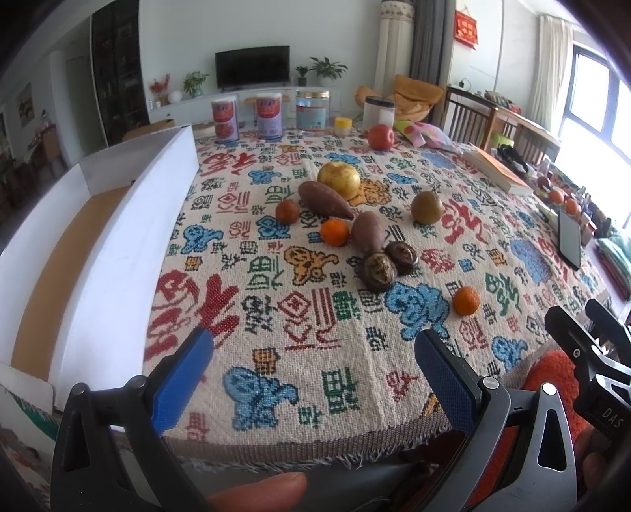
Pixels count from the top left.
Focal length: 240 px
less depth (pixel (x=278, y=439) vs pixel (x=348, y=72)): pixel (x=278, y=439)
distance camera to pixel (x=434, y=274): 267 mm
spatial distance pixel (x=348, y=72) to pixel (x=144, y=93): 2555 mm
